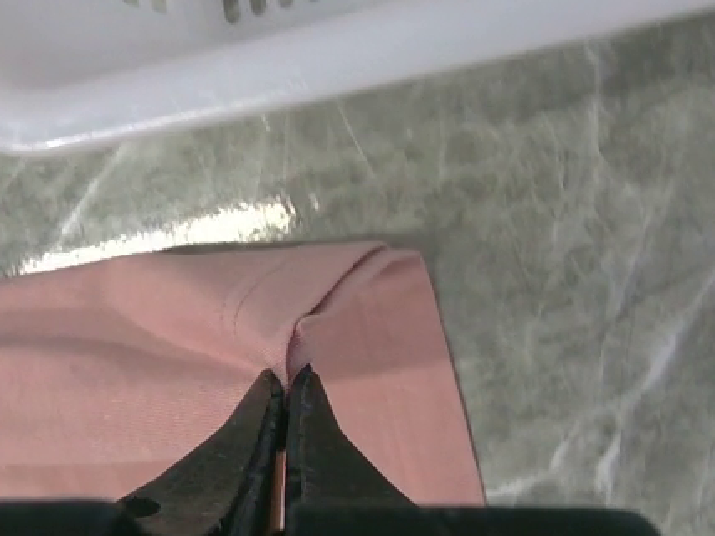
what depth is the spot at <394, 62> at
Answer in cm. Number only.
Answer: 11.9
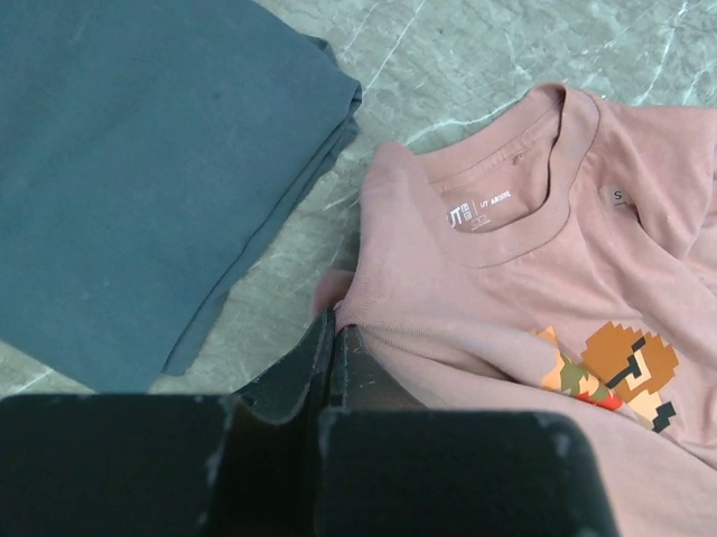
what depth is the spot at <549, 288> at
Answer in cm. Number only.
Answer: 28.3
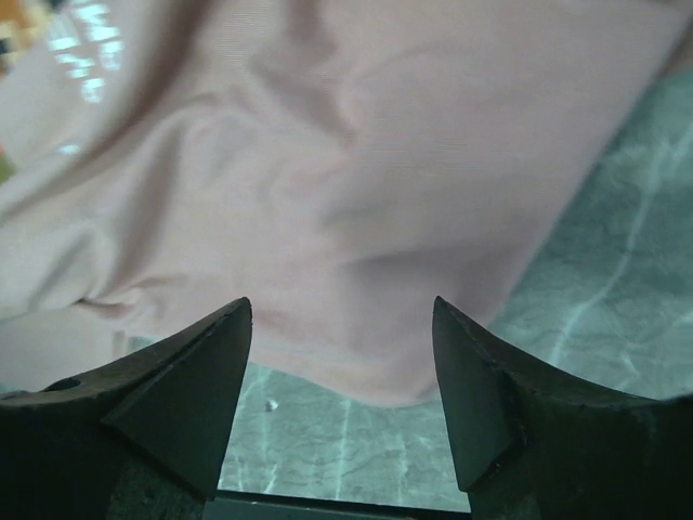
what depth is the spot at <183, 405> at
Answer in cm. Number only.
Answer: 9.3
